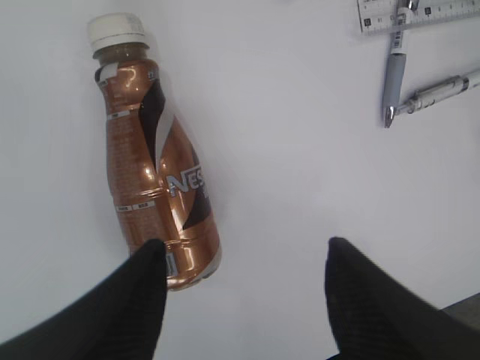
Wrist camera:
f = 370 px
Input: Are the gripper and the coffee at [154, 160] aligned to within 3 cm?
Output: no
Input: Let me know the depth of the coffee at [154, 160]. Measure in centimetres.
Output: 21
